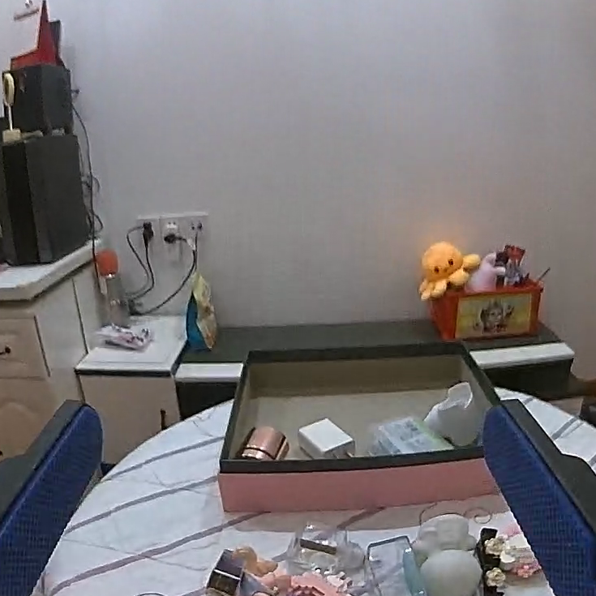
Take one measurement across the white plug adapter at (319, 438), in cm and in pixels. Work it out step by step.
Actual size ≈ 5.2 cm
Edge pixels: (298, 439), (351, 437)
Size in the image = sqrt((351 - 298)^2 + (439 - 437)^2) = 53 px
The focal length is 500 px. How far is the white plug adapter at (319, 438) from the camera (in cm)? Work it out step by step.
Distance = focal length * actual size / size in the image = 500 * 5.2 / 53 = 49.1 cm
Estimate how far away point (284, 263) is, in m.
1.58
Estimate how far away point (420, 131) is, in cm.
146.7
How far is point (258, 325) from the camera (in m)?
1.63
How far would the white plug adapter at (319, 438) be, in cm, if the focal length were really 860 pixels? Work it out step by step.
Distance = focal length * actual size / size in the image = 860 * 5.2 / 53 = 84.4 cm
